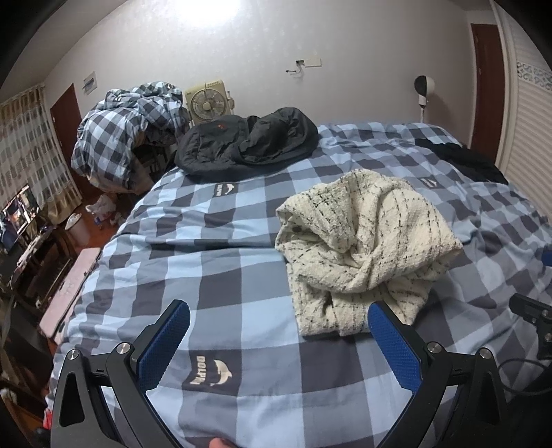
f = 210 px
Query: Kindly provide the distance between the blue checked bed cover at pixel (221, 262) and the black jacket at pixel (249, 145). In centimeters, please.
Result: ~47.0 cm
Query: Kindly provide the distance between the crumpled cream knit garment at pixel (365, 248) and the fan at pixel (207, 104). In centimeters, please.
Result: ~198.8 cm
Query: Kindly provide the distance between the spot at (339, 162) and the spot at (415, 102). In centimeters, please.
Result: ~214.1 cm
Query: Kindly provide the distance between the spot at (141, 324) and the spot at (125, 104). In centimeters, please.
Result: ~157.5 cm
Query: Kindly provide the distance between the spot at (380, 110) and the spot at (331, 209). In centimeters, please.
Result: ~234.2 cm
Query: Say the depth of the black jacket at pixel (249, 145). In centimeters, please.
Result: ~69.6 cm
